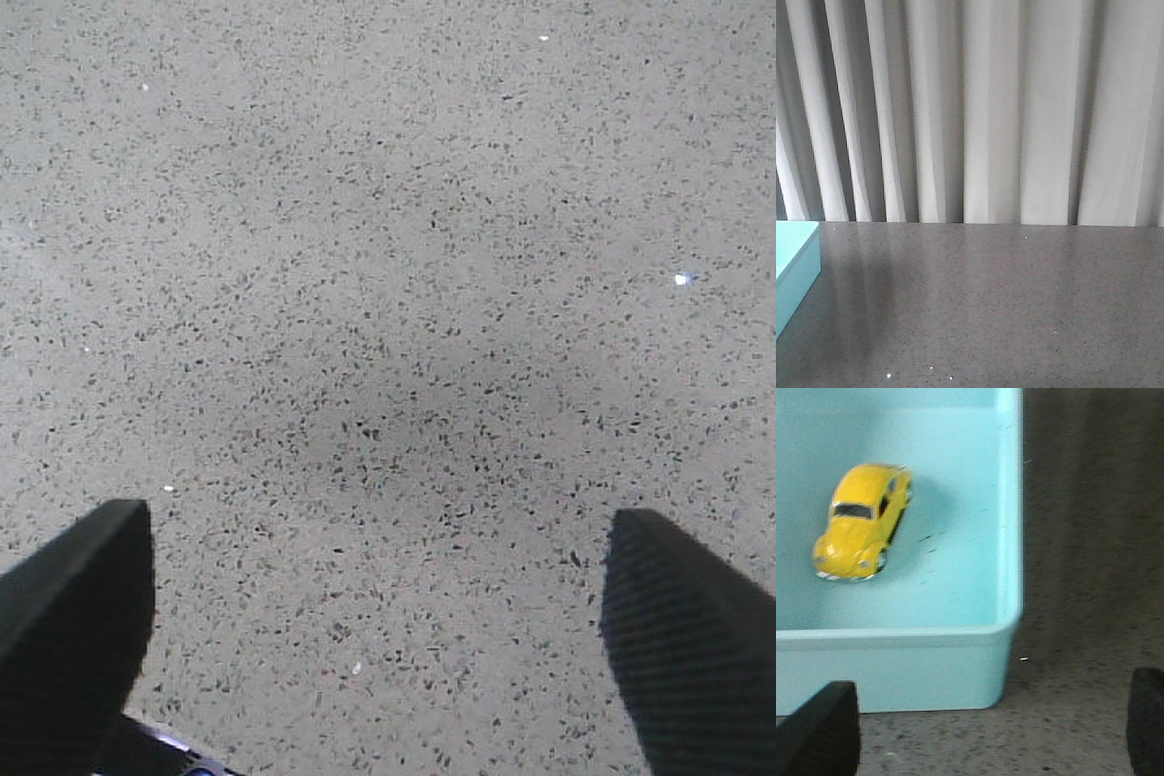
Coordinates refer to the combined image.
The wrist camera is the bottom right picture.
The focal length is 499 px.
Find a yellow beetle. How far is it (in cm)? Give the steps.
Position in the image: (861, 519)
Edge pixels: (838, 578), (885, 464)
Apparent size = sqrt((885 - 838)^2 + (578 - 464)^2) = 123 px
Real size ≈ 9.2 cm
Distance = focal length * real size / apparent size = 499 * 9.2 / 123 = 37.3 cm
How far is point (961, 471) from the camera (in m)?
0.430
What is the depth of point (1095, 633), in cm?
33.4
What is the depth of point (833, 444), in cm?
45.4
